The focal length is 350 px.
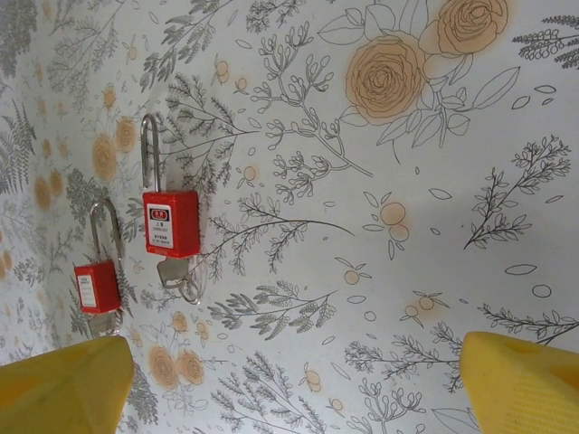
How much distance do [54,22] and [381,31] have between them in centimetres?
33.1

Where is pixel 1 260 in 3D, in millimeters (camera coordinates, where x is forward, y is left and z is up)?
(511, 426, -65)

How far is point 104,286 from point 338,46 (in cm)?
28.7

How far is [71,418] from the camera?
0.070 meters

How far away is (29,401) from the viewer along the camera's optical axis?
0.061 metres

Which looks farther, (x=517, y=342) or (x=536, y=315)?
(x=536, y=315)

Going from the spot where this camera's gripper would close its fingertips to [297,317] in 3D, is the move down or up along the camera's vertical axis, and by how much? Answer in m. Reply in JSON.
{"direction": "down", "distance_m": 0.027}

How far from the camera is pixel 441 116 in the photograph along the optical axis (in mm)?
156

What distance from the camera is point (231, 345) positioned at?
0.255 m

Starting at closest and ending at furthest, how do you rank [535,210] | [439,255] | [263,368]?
[535,210], [439,255], [263,368]

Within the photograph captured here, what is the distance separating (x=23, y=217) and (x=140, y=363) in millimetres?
267

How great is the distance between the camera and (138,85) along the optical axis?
0.274 metres

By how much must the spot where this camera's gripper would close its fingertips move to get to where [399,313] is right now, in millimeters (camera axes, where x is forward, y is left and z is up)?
(87, -54, -14)

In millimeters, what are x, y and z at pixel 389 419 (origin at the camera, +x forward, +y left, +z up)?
(191, -53, -111)

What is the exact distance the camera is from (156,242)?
25.5 centimetres

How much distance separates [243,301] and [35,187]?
328 mm

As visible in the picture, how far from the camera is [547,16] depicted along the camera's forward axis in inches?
5.15

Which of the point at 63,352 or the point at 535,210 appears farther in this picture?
the point at 535,210

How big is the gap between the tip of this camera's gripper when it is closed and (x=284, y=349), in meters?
0.143

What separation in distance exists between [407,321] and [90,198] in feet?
1.021

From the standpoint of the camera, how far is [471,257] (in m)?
0.157

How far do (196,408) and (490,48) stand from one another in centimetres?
31.5

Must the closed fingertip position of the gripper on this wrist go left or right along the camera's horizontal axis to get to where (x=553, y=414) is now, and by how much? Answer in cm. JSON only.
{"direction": "right", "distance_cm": 4.6}

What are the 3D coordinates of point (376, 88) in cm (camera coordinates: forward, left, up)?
(17.0, -4.1, 6.2)

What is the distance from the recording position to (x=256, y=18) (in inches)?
8.02

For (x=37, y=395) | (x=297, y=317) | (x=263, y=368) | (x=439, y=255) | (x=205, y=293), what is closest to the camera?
(x=37, y=395)

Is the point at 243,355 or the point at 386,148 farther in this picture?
the point at 243,355
